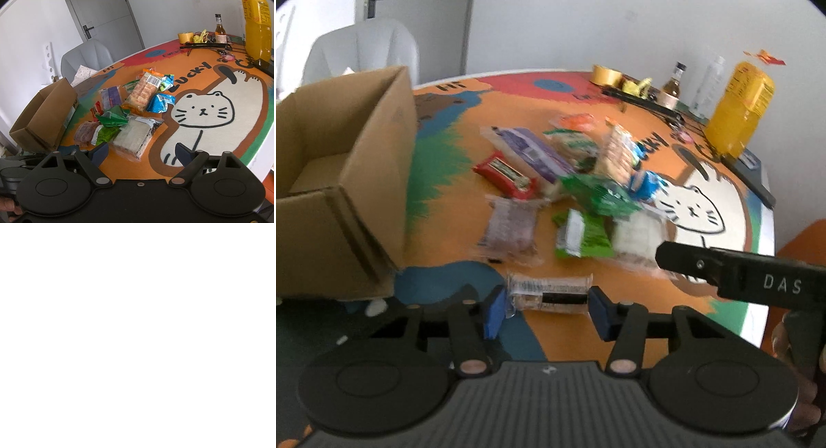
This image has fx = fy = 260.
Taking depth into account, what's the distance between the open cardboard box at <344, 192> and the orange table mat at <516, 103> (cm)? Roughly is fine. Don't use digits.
thirty-seven centimetres
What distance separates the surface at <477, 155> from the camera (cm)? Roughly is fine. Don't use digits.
twenty-seven centimetres
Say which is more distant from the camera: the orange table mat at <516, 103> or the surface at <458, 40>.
the surface at <458, 40>
